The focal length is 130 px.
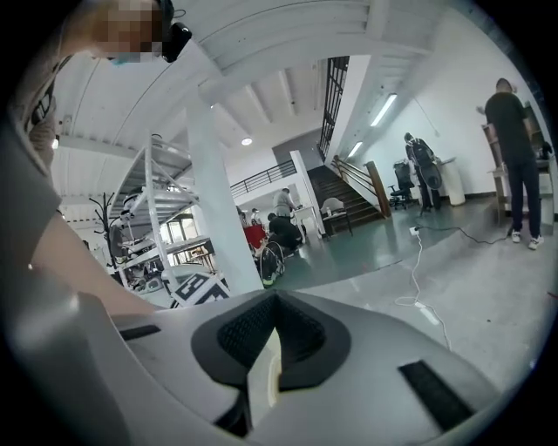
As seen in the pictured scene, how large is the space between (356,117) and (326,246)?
278.3 centimetres

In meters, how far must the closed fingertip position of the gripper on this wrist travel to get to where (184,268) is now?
1.030

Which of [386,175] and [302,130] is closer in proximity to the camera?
[386,175]

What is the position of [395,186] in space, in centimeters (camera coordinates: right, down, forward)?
(309.0, -93.9, 275.0)

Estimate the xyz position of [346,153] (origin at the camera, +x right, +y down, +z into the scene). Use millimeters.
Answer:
(2375, -2400, 4005)

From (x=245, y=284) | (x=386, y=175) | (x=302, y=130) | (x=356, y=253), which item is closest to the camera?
(x=245, y=284)

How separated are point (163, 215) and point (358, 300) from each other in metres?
2.097

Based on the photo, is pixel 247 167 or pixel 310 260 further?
pixel 247 167

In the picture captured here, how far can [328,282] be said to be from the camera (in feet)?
3.260

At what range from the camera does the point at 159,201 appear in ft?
2.804

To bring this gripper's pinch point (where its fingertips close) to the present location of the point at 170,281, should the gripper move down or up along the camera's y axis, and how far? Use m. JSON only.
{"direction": "down", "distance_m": 0.308}

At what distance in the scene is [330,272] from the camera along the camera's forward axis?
1152 millimetres

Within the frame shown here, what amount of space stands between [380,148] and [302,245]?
11.370 feet

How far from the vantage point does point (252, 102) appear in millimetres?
4003

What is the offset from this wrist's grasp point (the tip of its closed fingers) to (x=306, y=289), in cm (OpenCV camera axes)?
(23.9, 51.1, 91.0)

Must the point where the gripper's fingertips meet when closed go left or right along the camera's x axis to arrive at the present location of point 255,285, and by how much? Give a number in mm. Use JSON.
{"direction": "left", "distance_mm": 207}

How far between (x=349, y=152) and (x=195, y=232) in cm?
774.6

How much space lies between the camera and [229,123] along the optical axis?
4472 mm

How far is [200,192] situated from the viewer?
100.3 cm

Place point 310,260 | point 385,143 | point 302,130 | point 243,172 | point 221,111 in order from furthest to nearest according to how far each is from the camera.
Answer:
point 243,172 → point 302,130 → point 221,111 → point 385,143 → point 310,260

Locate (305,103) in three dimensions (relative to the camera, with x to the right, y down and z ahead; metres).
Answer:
(1.209, -5.346, 4.650)

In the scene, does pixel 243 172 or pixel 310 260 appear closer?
pixel 310 260

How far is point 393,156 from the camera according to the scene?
8.142 feet

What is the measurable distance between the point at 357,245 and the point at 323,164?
5169mm

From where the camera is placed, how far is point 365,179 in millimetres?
2670

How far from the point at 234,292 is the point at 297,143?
6.614 metres

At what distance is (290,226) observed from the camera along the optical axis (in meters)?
2.180
